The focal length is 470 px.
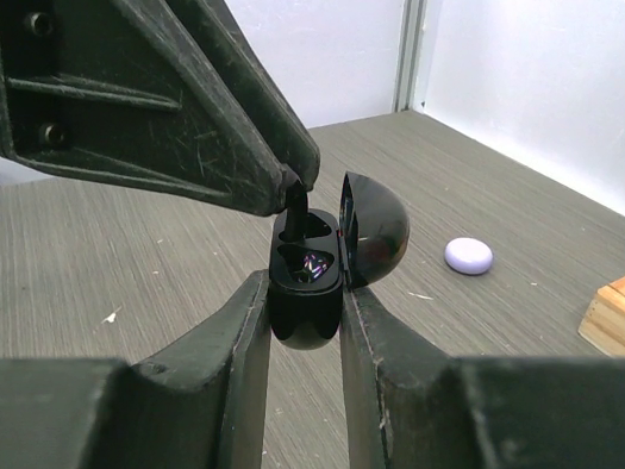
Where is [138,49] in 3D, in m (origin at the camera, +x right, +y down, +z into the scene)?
(-0.044, -0.047, 0.117)

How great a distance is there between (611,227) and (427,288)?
10.87 inches

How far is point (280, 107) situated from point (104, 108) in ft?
0.161

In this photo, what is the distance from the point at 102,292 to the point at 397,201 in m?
0.401

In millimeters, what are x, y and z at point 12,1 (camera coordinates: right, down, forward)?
(-75, -58, 115)

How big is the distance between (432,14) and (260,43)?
319mm

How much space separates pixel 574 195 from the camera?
2.070ft

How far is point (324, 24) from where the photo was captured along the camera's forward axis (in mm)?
784

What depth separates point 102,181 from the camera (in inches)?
5.23

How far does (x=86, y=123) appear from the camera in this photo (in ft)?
0.435

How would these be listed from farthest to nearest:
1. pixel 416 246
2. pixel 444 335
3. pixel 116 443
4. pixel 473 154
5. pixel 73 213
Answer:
pixel 473 154 > pixel 73 213 > pixel 416 246 > pixel 444 335 > pixel 116 443

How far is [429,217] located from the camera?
1.895 feet

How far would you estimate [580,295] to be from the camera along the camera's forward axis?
465mm

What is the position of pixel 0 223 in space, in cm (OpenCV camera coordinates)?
(-36.9, -1.3, 54.8)

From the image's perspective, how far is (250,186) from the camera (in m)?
0.123

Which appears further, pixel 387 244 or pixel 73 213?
pixel 73 213

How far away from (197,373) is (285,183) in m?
0.065

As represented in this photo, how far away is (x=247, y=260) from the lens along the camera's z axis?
19.74 inches

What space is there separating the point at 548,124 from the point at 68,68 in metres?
0.704

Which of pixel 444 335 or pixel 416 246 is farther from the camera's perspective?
pixel 416 246

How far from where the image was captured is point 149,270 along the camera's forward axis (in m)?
0.482

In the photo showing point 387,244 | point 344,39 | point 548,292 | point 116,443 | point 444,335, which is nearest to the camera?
point 116,443

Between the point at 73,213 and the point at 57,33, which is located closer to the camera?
the point at 57,33
